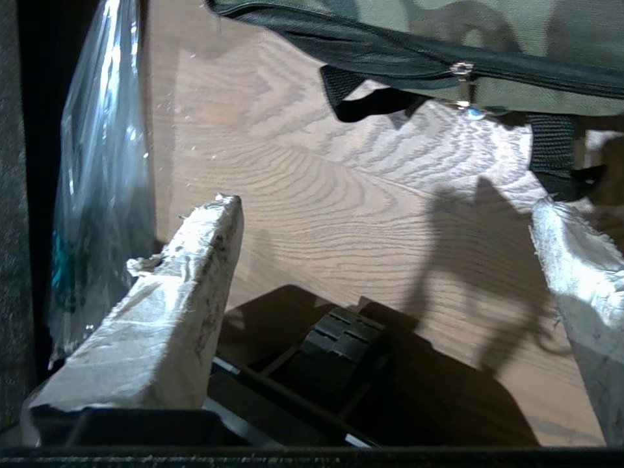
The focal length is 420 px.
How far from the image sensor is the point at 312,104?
45.8 cm

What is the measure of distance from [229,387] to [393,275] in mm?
210

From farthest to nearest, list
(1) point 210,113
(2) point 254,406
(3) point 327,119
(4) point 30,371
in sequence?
(4) point 30,371
(1) point 210,113
(3) point 327,119
(2) point 254,406

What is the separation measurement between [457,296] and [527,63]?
0.840 ft

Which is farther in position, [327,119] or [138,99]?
[138,99]

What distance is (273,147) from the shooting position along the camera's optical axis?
1.625 feet

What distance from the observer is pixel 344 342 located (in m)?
0.375

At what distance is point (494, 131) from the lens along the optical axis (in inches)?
14.29

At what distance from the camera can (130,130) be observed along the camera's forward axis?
0.577 meters

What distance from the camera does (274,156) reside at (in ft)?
1.629

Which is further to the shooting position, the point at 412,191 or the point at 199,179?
the point at 199,179

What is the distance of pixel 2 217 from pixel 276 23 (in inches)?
19.09

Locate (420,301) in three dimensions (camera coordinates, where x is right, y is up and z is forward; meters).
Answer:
(0.114, -0.071, 0.431)

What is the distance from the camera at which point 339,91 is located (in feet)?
0.940

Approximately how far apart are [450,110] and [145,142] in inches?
16.00

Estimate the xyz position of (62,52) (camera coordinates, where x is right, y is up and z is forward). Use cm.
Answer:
(-31.1, 22.7, 55.7)

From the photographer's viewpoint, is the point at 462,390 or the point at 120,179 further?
the point at 120,179

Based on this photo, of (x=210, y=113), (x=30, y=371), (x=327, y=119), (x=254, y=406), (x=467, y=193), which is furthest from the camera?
(x=30, y=371)

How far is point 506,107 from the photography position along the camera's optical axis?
23.4 centimetres

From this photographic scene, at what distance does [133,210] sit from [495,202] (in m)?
0.467

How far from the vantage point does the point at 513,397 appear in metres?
0.399

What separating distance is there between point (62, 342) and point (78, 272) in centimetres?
10.6

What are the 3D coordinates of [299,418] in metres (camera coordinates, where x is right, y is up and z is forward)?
(-0.008, -0.128, 0.293)
